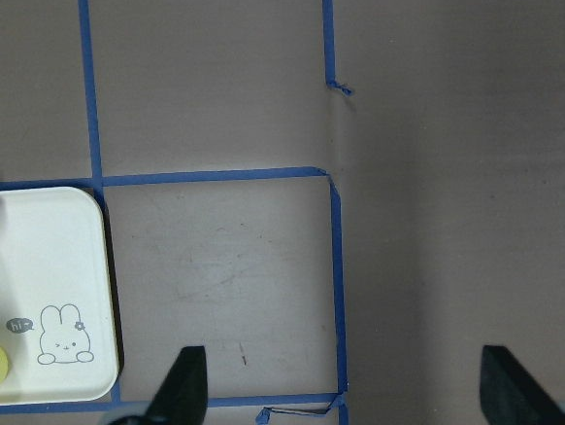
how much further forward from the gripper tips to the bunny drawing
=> 11.6 inches.
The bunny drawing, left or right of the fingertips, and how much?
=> Left: 10.8 inches.
